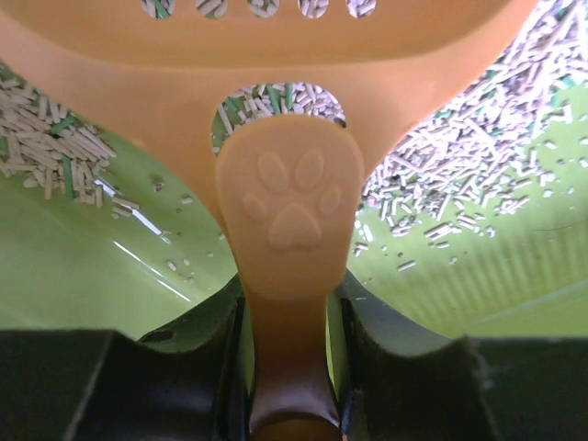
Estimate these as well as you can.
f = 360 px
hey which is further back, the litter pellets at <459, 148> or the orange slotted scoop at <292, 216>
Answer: The litter pellets.
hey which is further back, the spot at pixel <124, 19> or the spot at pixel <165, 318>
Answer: The spot at pixel <165, 318>.
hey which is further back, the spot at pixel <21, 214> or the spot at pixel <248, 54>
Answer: The spot at pixel <21, 214>.
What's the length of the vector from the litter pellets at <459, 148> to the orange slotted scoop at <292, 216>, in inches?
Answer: 3.1 inches.
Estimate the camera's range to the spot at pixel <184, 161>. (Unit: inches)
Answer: 3.3 inches.
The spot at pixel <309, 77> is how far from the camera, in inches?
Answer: 3.1 inches.
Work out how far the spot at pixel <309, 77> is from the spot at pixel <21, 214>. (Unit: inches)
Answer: 4.7 inches.
